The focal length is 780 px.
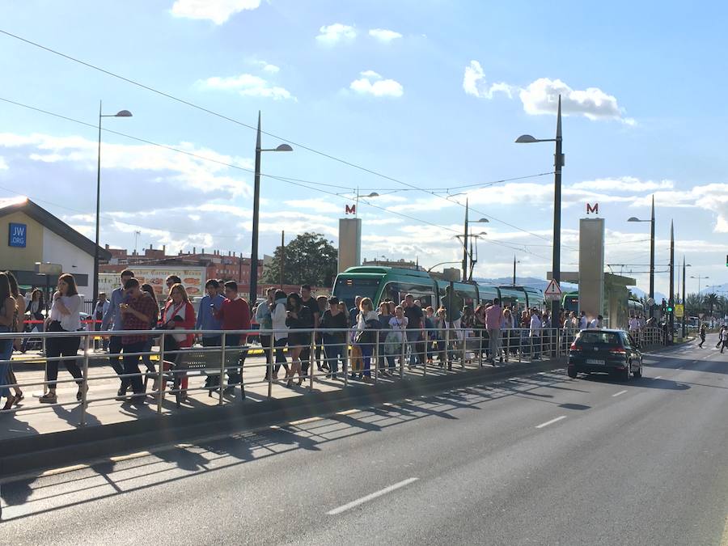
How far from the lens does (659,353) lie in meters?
41.2

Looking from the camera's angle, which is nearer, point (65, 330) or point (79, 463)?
point (79, 463)

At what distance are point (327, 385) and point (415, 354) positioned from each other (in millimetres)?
3595

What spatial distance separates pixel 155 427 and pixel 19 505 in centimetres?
309

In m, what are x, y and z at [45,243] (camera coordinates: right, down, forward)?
(-17.39, -1.59, 42.81)

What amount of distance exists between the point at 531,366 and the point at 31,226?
98.7 feet

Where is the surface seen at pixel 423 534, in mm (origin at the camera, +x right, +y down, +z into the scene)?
(453, 1989, 5965)

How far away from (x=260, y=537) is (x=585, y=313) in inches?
1122

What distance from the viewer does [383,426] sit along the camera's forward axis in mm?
11547

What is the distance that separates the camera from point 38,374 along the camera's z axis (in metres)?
17.9

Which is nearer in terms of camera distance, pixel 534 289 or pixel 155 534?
pixel 155 534

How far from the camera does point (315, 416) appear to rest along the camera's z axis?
12.4 m

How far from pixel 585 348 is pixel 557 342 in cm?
553

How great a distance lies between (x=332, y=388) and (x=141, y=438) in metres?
5.30

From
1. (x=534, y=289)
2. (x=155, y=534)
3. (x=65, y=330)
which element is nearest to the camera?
(x=155, y=534)

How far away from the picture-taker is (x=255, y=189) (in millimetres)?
26312

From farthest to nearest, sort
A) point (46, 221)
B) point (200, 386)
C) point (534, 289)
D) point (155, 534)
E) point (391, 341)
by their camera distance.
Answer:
point (534, 289) → point (46, 221) → point (391, 341) → point (200, 386) → point (155, 534)

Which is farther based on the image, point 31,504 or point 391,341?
point 391,341

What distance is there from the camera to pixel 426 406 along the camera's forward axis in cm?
1422

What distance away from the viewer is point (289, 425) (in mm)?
11438

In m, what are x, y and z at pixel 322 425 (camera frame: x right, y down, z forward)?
(-0.61, 2.24, 11.52)

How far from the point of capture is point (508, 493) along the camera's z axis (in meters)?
7.39

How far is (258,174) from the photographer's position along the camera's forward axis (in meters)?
26.6
